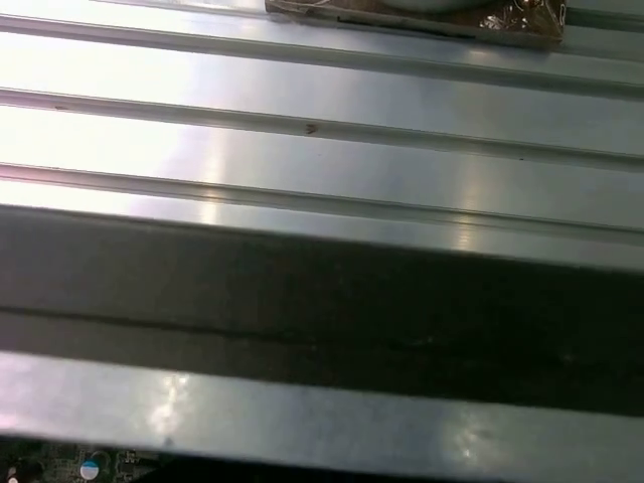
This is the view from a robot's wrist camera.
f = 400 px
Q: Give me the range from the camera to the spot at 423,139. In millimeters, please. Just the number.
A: 213
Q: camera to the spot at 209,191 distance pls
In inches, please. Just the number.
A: 8
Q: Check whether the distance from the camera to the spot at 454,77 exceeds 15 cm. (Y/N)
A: Y.
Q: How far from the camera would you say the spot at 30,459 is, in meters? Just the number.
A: 0.17
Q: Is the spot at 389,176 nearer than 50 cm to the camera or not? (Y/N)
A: Y.
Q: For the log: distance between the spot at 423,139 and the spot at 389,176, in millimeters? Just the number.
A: 27
